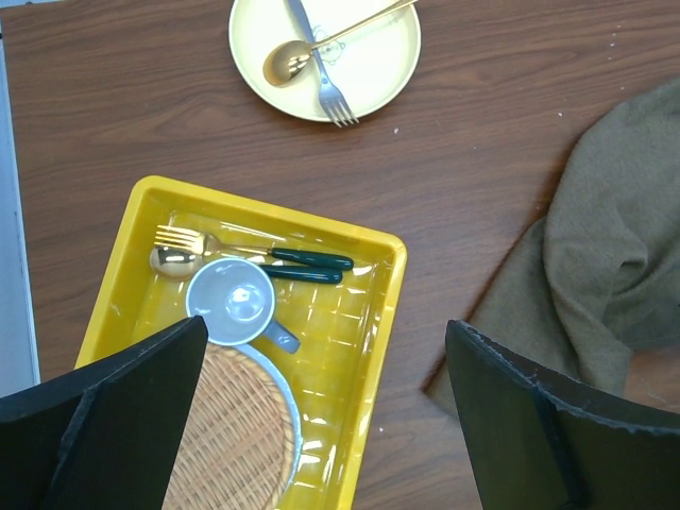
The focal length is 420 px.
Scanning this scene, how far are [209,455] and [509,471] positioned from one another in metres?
0.333

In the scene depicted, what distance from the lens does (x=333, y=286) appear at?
41.8 cm

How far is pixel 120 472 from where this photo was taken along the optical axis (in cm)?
9.2

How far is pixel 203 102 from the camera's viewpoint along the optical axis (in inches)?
17.19

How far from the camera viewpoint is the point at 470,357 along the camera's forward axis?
119 millimetres

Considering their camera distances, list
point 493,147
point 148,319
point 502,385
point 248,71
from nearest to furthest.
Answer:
point 502,385, point 148,319, point 248,71, point 493,147

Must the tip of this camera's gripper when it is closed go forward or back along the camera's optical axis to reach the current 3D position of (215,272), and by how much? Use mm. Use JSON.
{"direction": "forward", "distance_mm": 181}

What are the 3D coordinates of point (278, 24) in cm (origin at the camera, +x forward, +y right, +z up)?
(44.5, -7.4, 25.3)

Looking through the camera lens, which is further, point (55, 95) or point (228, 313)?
point (55, 95)

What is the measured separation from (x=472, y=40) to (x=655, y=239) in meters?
0.300

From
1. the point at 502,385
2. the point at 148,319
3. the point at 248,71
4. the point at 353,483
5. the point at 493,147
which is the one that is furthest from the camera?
the point at 493,147

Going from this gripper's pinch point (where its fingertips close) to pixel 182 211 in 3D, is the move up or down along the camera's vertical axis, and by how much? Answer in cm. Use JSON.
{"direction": "up", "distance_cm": 7.0}

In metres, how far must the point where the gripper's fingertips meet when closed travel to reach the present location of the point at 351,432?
0.239

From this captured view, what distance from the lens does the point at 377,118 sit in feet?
1.473

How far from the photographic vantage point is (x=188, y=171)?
426mm

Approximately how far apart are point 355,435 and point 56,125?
1.391 ft

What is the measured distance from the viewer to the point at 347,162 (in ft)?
1.443

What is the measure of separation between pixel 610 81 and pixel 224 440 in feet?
1.853

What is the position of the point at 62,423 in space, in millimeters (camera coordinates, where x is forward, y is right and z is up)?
(72, -50, -29)

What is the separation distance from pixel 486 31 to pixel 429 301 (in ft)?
1.048

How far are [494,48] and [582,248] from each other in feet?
0.810

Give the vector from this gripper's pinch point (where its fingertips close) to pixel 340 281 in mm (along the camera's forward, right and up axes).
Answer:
(257, 2, 2)

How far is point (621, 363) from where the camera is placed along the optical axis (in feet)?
1.299

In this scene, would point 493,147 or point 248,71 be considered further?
point 493,147

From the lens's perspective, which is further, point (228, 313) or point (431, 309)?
point (431, 309)

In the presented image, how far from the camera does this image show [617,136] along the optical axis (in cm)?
46.6

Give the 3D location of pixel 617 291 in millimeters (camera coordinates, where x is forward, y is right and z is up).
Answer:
(427, 282, -35)
